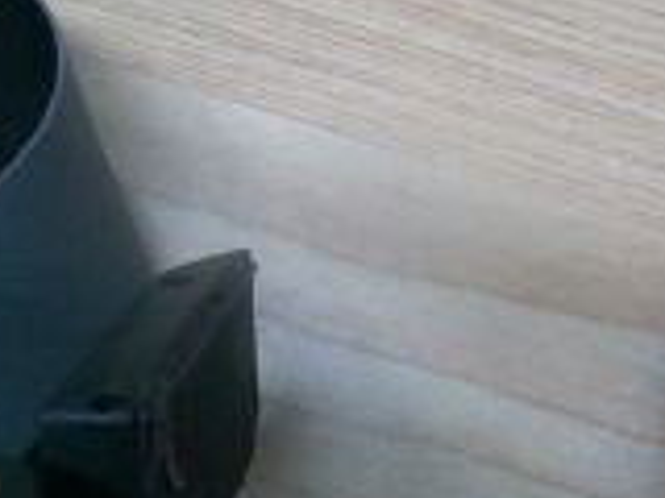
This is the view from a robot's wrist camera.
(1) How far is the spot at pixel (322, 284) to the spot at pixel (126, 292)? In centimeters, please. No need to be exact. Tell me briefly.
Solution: Estimated: 3 cm.
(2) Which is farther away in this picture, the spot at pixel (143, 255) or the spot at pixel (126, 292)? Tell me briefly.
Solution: The spot at pixel (143, 255).
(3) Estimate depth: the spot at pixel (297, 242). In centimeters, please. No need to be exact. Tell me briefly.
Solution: Close to 12 cm.
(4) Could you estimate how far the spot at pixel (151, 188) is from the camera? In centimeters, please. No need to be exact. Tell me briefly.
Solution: Roughly 13 cm.
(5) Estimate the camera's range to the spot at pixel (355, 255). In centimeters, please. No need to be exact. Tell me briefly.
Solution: Around 12 cm.
